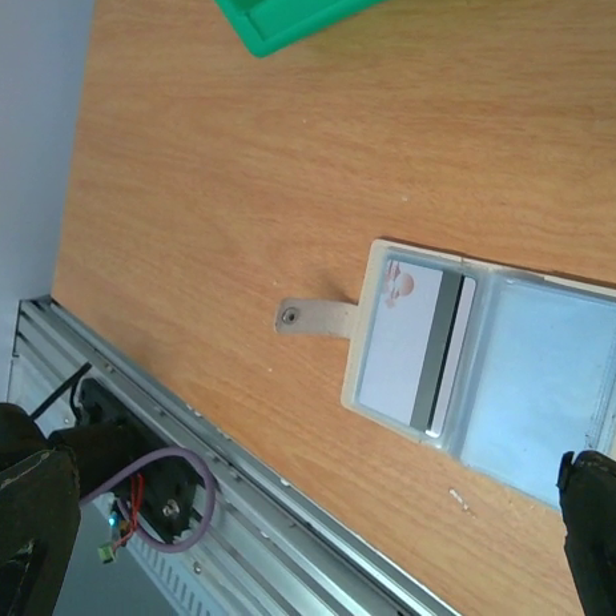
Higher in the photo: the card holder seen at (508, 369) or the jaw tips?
In the photo, the card holder seen at (508, 369) appears higher than the jaw tips.
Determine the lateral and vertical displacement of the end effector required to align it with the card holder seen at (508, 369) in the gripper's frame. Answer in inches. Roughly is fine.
Shift 4 inches right and 3 inches down.
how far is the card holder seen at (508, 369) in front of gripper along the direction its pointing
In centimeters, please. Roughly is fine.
14 centimeters forward.
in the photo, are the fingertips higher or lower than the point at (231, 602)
In the photo, the fingertips appear higher than the point at (231, 602).
